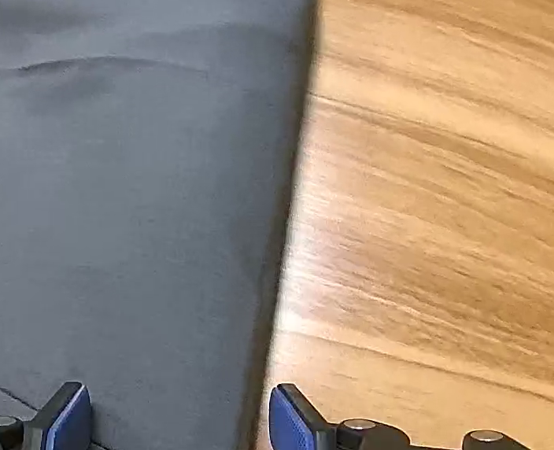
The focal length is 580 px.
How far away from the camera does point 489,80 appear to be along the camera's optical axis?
1.008 ft

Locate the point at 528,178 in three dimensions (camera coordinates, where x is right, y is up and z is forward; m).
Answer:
(0.126, 0.024, 0.274)

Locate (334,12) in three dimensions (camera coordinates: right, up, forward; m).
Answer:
(0.036, 0.122, 0.324)

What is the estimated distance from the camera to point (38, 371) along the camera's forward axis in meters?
0.159

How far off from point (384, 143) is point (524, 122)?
0.284ft

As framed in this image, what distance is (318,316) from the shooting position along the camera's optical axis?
22.8 centimetres

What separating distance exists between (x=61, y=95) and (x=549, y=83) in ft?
0.869

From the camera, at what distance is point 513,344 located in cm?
22.6

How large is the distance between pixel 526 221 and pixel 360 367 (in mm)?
110

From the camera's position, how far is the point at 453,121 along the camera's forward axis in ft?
0.950

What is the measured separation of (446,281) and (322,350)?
62mm

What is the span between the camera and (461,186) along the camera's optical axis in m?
0.268

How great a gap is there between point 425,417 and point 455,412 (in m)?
0.013

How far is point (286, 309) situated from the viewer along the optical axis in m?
0.229

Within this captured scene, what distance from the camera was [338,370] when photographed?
0.713 feet

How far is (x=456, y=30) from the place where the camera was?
0.326 metres

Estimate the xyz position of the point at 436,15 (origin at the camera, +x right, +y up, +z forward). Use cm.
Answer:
(9.9, 12.6, 33.1)
